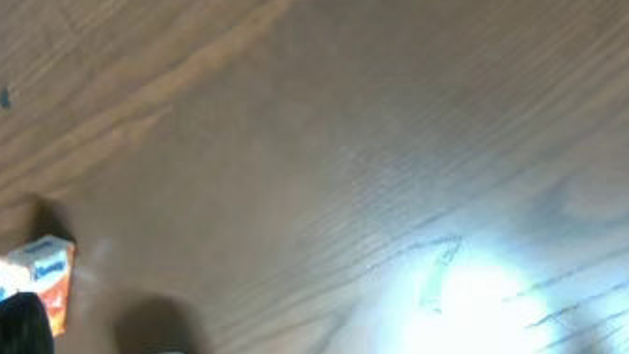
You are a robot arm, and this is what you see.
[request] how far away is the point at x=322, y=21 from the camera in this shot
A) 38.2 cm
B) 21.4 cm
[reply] A)
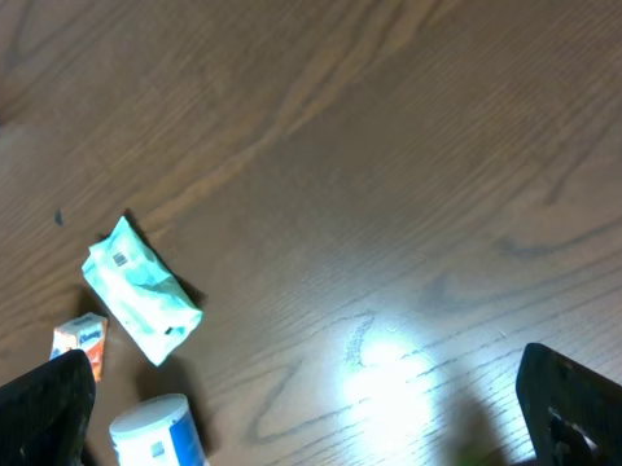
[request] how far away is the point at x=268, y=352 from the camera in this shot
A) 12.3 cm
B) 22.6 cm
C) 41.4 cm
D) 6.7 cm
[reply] C)
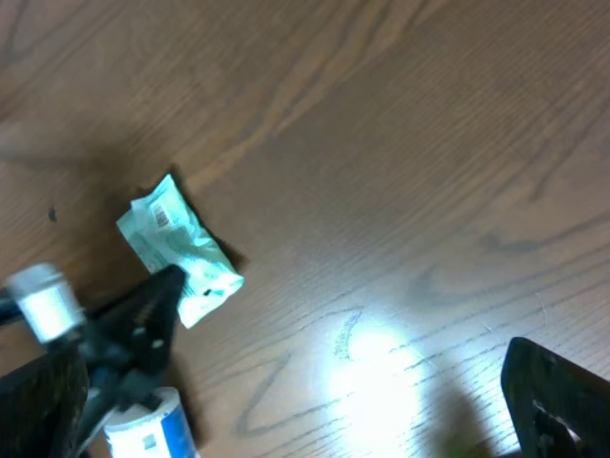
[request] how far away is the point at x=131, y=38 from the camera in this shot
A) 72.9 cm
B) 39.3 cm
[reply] B)
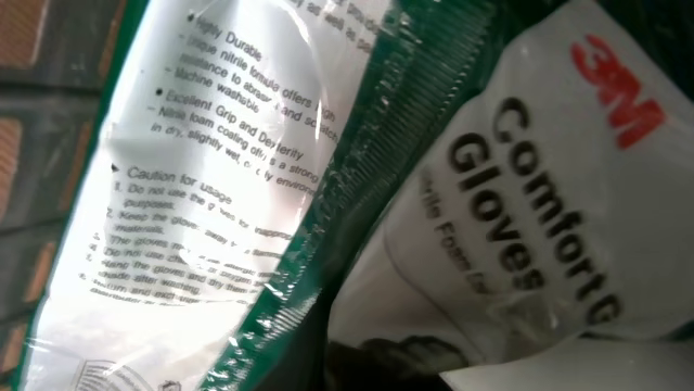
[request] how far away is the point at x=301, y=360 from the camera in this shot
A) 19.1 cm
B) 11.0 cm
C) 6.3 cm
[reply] C)
